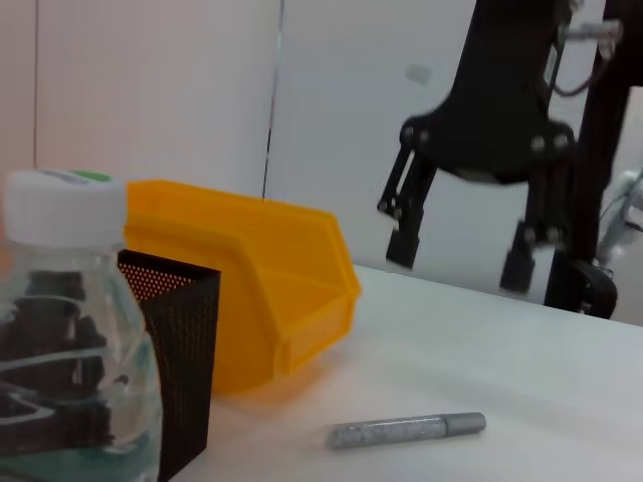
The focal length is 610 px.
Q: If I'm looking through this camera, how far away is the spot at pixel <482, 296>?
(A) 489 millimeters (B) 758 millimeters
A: B
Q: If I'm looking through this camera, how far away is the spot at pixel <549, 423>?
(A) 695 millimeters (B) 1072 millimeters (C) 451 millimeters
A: C
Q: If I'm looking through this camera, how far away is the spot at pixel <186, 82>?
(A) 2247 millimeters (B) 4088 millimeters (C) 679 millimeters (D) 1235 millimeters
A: C
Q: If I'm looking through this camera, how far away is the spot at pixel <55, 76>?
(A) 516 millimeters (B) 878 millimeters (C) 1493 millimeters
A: A
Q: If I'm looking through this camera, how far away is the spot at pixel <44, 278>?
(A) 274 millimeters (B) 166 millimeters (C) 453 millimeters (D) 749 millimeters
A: B
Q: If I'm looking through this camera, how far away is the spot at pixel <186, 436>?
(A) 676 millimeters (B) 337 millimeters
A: B
